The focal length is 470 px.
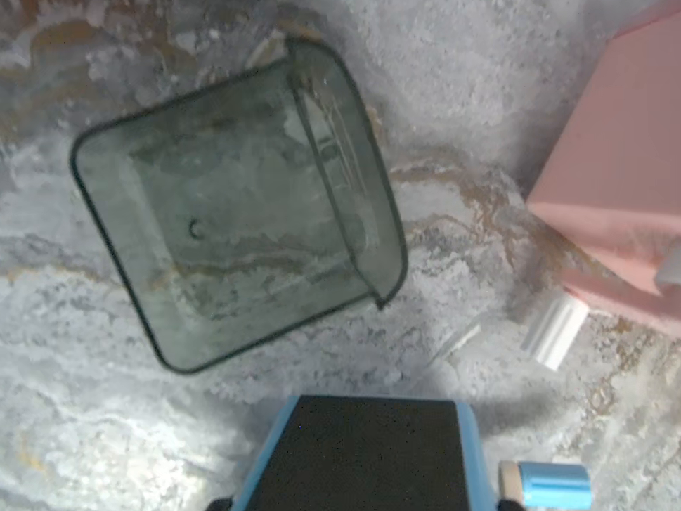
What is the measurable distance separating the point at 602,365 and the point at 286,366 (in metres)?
0.103

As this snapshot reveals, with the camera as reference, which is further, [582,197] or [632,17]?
[632,17]

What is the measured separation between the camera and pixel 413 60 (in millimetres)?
128

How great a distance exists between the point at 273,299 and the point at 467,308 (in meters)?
0.057

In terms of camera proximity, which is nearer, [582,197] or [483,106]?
[582,197]

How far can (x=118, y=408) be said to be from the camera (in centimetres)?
12.5

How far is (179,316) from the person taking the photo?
0.125 m

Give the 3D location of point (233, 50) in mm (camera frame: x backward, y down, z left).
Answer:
(-120, -47, 26)

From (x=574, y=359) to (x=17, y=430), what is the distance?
0.519 ft

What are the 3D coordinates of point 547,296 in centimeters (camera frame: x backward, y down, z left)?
(-14.3, 1.2, -6.5)

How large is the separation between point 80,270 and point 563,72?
0.463 ft

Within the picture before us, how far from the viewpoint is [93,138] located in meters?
0.117

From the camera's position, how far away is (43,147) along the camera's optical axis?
0.115m

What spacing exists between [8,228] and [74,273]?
1.7 centimetres

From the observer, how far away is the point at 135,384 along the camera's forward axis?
0.410 feet

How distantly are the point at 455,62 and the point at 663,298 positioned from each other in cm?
7.7

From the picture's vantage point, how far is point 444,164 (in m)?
0.132

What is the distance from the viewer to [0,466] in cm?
12.2

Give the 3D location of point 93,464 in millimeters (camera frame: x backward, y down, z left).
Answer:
(-126, 51, 64)

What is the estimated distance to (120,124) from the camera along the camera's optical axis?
11.7 centimetres
